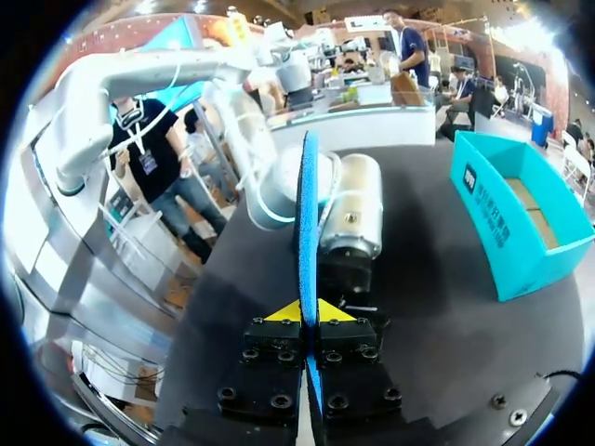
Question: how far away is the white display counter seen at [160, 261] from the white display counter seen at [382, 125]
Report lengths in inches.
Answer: 59.3 in

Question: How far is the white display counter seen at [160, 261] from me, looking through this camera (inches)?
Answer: 34.3 in

